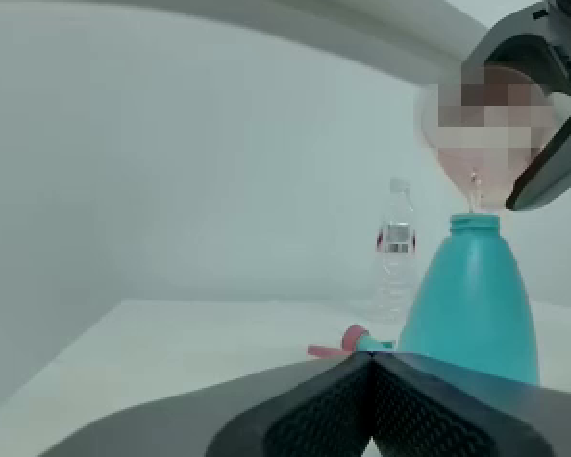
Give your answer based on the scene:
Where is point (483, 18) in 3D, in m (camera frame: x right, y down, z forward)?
(0.508, -0.592, 0.559)

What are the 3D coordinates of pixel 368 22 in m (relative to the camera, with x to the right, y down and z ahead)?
(0.192, -0.555, 0.649)

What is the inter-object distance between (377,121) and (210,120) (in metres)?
0.382

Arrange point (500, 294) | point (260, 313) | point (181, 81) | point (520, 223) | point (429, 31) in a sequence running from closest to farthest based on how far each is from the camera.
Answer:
point (500, 294), point (260, 313), point (181, 81), point (429, 31), point (520, 223)

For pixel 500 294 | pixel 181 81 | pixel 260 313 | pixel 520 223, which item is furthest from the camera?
pixel 520 223

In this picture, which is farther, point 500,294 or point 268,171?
point 268,171

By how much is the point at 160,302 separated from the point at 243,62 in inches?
19.56

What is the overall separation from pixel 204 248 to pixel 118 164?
230 mm

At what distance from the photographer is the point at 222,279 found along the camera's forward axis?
1.901ft

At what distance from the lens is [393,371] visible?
91 millimetres

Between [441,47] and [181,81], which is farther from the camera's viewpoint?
[441,47]

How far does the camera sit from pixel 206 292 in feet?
1.881

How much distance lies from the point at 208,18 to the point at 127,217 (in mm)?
449

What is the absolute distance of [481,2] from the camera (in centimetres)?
56.1

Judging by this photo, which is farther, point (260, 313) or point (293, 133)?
point (293, 133)

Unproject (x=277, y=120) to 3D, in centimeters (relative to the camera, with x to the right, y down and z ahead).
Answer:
(-2.2, -22.9, 60.3)

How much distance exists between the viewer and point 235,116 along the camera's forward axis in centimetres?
58.5

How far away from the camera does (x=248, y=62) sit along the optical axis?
589 millimetres

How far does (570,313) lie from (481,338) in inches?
21.35

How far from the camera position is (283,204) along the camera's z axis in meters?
0.605

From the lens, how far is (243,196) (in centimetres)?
58.8

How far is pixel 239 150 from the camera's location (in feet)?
1.928

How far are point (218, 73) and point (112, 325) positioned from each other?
495 millimetres
